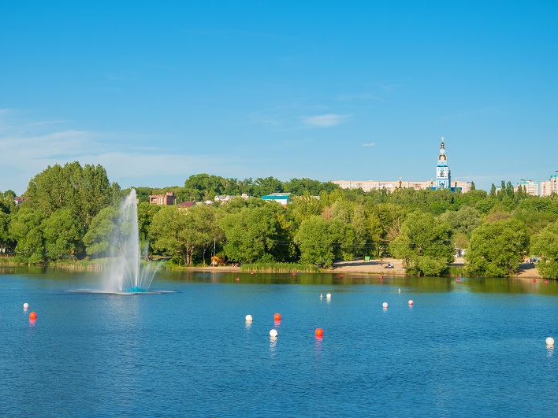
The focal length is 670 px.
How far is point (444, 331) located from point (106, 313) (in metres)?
26.2

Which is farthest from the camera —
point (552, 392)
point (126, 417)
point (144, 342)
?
point (144, 342)

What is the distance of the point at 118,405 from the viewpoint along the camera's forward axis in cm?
2878

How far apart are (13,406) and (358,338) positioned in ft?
77.7

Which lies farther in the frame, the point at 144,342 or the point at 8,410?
the point at 144,342

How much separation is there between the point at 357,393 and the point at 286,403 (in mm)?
3747

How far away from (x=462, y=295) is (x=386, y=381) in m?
41.7

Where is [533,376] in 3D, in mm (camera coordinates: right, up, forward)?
(13354, -8826, 35442)

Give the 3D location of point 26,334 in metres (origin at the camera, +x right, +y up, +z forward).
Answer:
(-16.84, -8.36, 44.48)

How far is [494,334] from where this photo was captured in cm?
4753

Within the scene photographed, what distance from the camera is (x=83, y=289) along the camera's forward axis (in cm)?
7227

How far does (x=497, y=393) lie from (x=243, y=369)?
41.9 ft

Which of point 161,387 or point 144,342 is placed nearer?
point 161,387

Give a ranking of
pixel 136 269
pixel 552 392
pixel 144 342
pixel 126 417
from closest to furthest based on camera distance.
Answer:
pixel 126 417 < pixel 552 392 < pixel 144 342 < pixel 136 269

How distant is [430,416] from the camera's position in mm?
28311

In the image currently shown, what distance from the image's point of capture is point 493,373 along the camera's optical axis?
35789 millimetres

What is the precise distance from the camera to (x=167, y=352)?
3925cm

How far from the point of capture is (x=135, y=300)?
63158 mm

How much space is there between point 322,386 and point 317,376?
6.37 feet

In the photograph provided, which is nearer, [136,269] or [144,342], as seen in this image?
[144,342]

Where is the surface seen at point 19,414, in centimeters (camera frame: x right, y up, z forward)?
(-1062, -842, 2729)

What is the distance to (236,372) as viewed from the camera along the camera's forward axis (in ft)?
114

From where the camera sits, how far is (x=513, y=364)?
3813 centimetres
